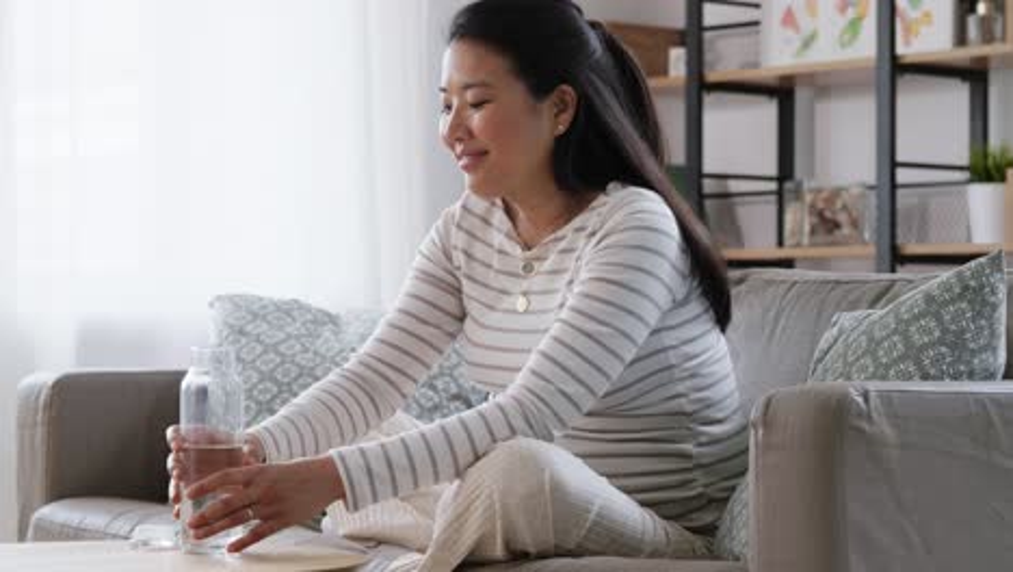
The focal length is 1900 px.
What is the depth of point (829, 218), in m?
4.273
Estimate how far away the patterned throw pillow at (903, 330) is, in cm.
205.5
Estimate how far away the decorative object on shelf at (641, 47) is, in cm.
473.8
